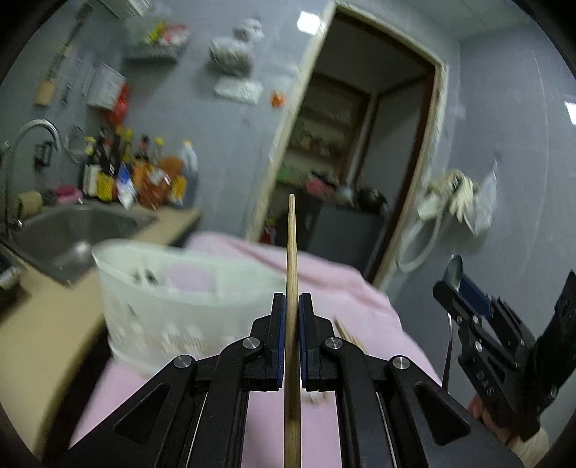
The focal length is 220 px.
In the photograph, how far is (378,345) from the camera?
337 mm

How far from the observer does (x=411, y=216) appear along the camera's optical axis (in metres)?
0.967

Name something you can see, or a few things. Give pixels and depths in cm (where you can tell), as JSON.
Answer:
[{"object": "counter", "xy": [43, 317]}, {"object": "white plastic basket", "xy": [161, 306], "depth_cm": 14.3}, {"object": "curved tap", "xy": [41, 122]}, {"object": "single wooden chopstick", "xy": [291, 273]}, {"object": "spoon", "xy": [454, 270], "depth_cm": 14.9}, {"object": "pink cloth", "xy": [359, 298], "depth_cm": 48.1}]

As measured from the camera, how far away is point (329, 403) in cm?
20.9

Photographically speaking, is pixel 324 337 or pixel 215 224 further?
pixel 215 224

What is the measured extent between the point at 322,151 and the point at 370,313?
1938 millimetres

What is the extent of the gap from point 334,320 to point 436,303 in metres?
0.732

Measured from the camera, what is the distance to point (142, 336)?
14.9 cm

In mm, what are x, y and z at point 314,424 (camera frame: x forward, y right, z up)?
(175, 27, -193)

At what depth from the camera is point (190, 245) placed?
48.7 cm

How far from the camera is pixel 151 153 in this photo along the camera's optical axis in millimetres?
687

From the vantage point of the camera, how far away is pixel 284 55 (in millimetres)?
651

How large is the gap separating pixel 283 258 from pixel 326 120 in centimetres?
193.8

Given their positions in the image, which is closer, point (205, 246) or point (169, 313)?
point (169, 313)

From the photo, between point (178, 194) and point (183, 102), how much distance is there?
0.382 metres

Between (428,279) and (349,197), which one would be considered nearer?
(428,279)

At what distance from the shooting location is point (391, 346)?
0.336 meters

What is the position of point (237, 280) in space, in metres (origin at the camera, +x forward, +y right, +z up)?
(0.221, -0.053, -0.039)
